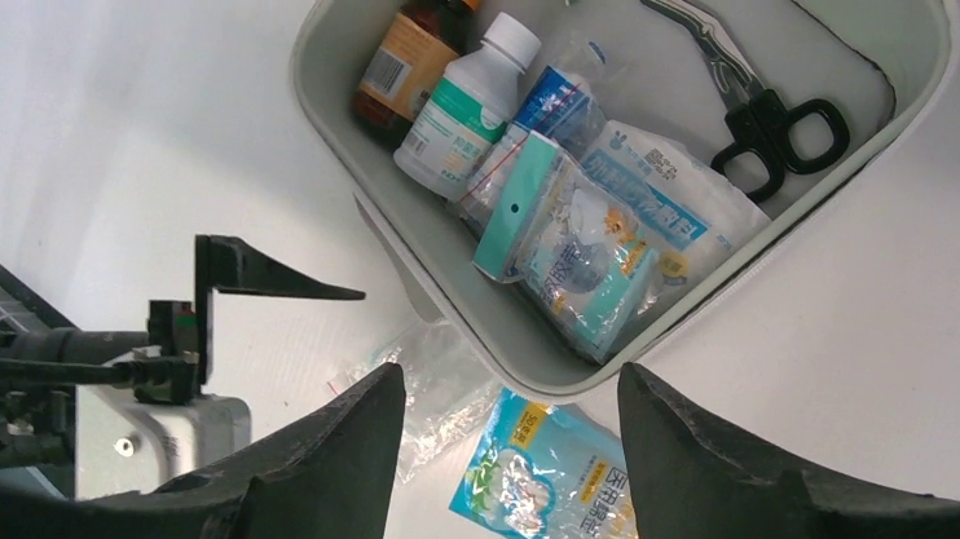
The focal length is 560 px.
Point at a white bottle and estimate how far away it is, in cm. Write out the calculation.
Pixel: (469, 110)
Edges: (438, 83), (505, 123)
Size in the image = √((505 - 438)² + (123 - 83)²) = 78 px
Physical size ≈ 4.2 cm
Distance = focal length · physical size / size in the image = 560 · 4.2 / 78 = 30.2 cm
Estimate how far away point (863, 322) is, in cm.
26.8
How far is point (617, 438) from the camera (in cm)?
32.0
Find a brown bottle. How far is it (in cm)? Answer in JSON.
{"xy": [422, 45], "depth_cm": 30.8}
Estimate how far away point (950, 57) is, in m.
0.184
